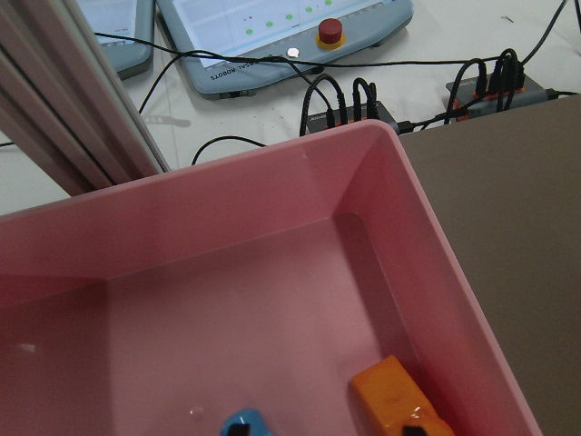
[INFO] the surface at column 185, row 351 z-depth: 0.292 m
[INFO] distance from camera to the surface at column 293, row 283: 0.310 m
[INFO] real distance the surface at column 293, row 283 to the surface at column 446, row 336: 0.116 m
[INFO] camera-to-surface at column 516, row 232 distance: 0.322 m
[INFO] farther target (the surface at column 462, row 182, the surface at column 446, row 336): the surface at column 462, row 182
